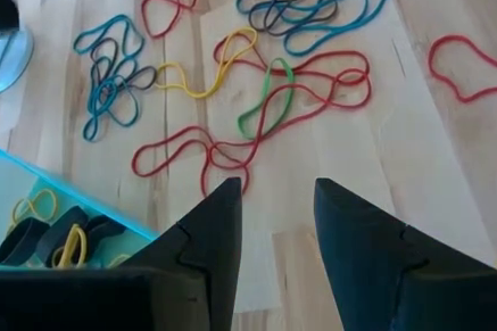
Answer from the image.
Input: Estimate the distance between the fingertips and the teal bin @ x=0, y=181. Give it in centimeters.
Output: 37.1 centimeters.
